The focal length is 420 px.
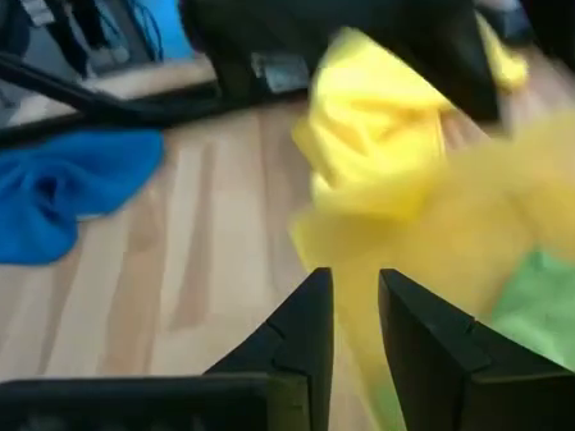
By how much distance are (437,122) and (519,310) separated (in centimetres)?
23.4

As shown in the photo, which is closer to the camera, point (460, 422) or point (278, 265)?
point (460, 422)

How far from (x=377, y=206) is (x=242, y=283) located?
0.13 metres

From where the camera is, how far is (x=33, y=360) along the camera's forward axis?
0.35m

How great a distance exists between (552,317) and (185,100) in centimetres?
47.2

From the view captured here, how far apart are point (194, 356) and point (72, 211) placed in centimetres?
22.9

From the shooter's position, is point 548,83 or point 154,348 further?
point 548,83

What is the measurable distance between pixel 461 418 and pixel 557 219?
0.32m

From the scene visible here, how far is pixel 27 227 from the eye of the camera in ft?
1.45

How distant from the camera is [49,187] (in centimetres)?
46.7

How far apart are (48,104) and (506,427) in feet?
2.37

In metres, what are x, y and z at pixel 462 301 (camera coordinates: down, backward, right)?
(0.063, -0.292, 0.128)

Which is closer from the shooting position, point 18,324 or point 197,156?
point 18,324

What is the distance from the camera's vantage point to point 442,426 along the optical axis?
0.218 ft

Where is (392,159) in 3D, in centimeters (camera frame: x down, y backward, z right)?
(-5.4, -39.1, 10.1)

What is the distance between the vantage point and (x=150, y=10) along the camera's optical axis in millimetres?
1456

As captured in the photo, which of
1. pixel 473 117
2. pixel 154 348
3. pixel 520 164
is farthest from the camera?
pixel 520 164

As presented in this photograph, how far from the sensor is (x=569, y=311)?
0.758ft

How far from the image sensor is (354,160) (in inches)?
14.91

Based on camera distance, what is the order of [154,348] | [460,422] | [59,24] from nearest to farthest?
1. [460,422]
2. [154,348]
3. [59,24]

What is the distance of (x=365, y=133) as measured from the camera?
401 millimetres

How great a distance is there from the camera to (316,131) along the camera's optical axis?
41.5cm

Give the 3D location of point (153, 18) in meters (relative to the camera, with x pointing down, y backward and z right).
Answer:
(-0.676, -1.472, -0.456)
